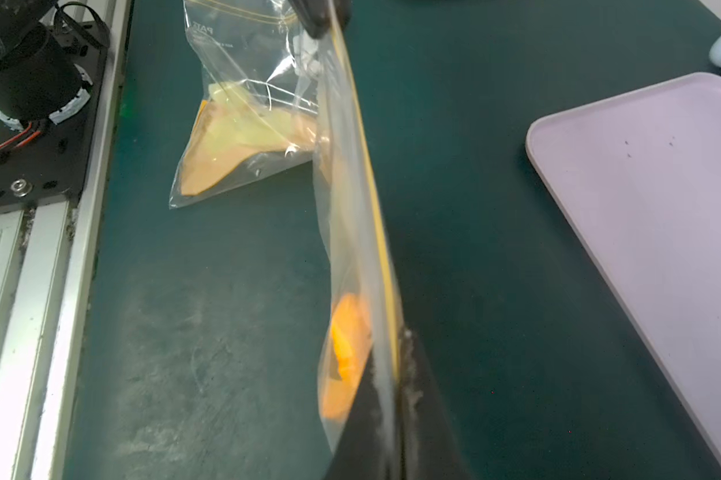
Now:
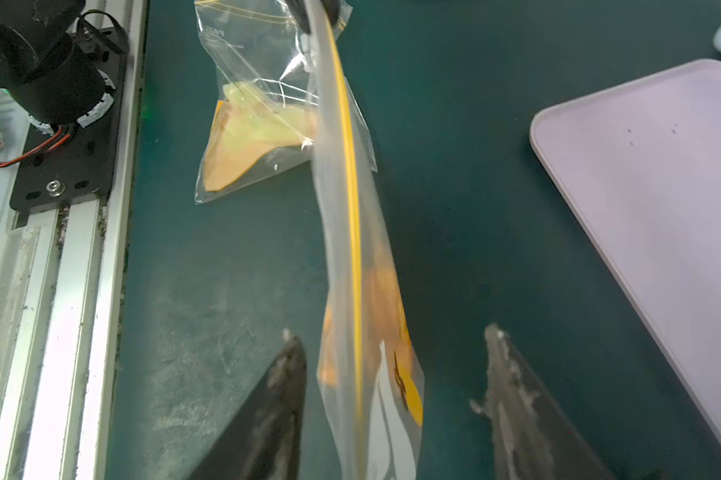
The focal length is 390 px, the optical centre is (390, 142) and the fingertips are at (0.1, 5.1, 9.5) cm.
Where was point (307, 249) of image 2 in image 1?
[291, 259]
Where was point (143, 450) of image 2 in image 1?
[102, 478]
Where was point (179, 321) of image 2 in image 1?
[149, 335]
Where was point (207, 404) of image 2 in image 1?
[176, 427]
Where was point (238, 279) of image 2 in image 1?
[216, 289]
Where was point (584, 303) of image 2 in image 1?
[580, 319]
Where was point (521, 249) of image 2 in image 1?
[515, 261]
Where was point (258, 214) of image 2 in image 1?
[238, 220]
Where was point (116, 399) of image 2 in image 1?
[75, 421]
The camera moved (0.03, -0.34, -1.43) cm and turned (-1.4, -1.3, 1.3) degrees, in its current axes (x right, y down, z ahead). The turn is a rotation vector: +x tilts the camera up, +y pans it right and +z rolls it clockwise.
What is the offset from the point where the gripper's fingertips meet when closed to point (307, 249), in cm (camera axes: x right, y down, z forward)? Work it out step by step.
In image 1: (291, 259)
Lens distortion: small
Corrected for the turn = (291, 259) rotated by (1.4, 1.3, -1.3) degrees = (304, 250)
Parallax in x = 304 - 307 = -3 px, too small to triangulate
Depth by eye ≈ 31.6 cm
Right of the camera ≈ -6.8 cm
Down from the camera ≈ 8.1 cm
From the fingertips = (right, down, depth) - fingertips = (-6.8, 8.1, 31.6) - (0.1, 5.1, 9.5) = (-6.9, 3.0, 22.1) cm
Would closing now pinch that exact spot? no
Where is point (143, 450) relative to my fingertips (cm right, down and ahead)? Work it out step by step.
In image 1: (102, 478)
Lens distortion: small
Corrected for the turn = (102, 478) rotated by (1.4, 1.3, -1.3) degrees = (128, 463)
Parallax in x = 128 - 143 = -15 px
Pixels from centre = 128 - 390 = -262 px
Depth = (focal length · move right - pixels from centre · move ahead) / parallax = (390 · 0.03 - (-262) · (-1.43)) / (-15) = (11.7 - 374.66) / (-15) = -362.96 / (-15) = 24.2 cm
Right of the camera ≈ -15.5 cm
Down from the camera ≈ 17.9 cm
From the fingertips = (right, down, depth) - fingertips = (-15.5, 17.9, 24.2) - (0.1, 5.1, 9.5) = (-15.6, 12.8, 14.7) cm
Would closing now pinch that exact spot? no
